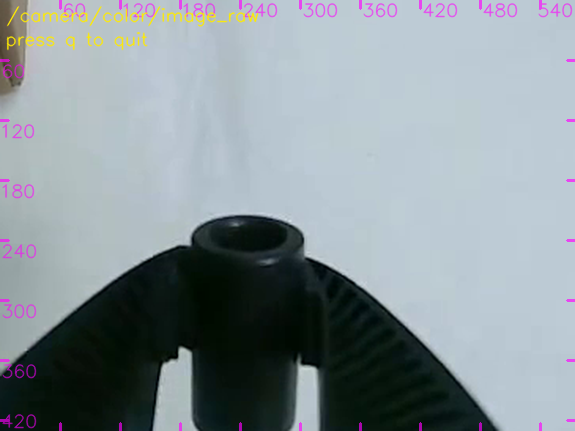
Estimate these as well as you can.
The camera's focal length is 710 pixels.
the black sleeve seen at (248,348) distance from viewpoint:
12.3cm.
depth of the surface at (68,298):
22.8cm.
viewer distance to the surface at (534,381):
25.1cm.
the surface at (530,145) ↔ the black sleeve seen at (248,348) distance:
19.0cm.
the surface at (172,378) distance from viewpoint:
22.7cm.
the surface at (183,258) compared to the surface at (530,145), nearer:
The surface at (183,258).
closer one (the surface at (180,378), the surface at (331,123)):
The surface at (180,378).
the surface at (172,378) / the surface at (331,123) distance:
10.7cm.
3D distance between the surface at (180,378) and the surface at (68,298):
4.4cm.
